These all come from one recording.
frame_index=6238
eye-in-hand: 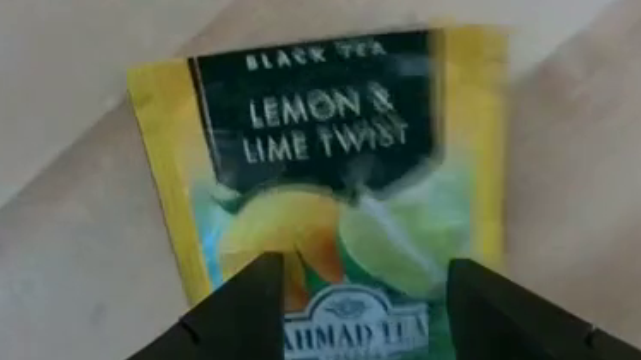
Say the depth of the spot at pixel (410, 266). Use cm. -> About 11.0 cm.
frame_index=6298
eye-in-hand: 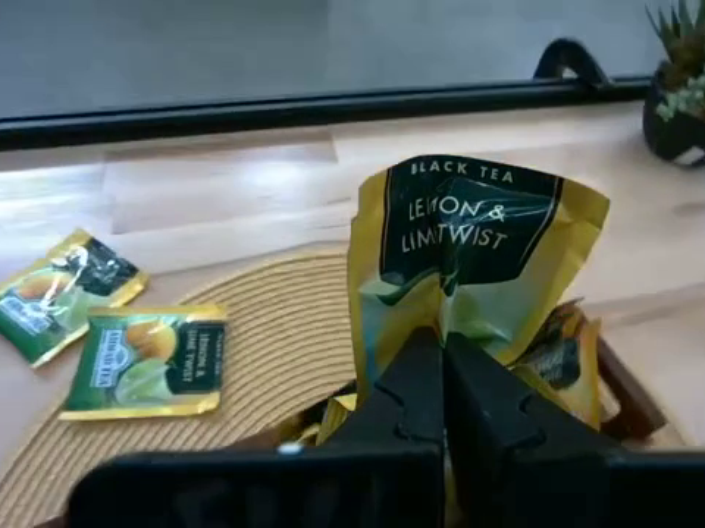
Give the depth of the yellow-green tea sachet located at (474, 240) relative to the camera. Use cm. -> The depth is 10.1 cm.
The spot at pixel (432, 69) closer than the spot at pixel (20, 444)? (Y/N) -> N.
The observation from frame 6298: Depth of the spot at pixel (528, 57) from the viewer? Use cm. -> 217.5 cm, roughly.
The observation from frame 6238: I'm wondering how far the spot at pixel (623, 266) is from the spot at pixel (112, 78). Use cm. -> They're about 11.9 cm apart.
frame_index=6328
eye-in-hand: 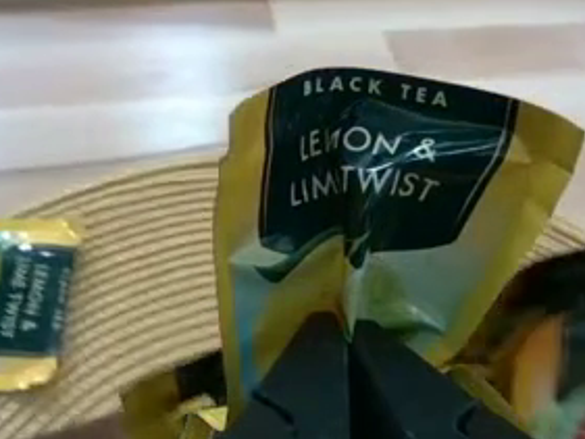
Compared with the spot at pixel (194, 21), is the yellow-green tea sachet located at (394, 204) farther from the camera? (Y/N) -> N.
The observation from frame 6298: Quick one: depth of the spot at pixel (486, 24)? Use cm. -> I'd say 234.5 cm.
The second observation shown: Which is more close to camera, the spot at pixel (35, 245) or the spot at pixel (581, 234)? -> It looks like the spot at pixel (581, 234) is nearer.
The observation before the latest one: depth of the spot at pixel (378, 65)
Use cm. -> Depth: 205.9 cm.
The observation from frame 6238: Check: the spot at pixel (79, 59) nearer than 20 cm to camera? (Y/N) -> Y.
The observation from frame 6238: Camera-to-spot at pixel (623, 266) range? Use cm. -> About 13.0 cm from the camera.
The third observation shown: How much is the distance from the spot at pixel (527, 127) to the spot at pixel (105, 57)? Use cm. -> The distance is about 26.4 cm.
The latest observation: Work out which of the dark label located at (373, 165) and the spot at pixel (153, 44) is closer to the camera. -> The nearer one is the dark label located at (373, 165).
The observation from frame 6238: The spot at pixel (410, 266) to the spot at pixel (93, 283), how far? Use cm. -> approx 6.4 cm
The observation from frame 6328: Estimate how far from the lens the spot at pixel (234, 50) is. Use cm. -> Depth: 33.3 cm.
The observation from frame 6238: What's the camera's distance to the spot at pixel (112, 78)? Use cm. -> I'd estimate 9.9 cm.
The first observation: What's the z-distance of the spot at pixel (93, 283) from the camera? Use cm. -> 11.2 cm or so.
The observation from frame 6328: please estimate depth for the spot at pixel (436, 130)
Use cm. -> I'd estimate 9.9 cm.
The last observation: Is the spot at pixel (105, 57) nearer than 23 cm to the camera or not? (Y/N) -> N.
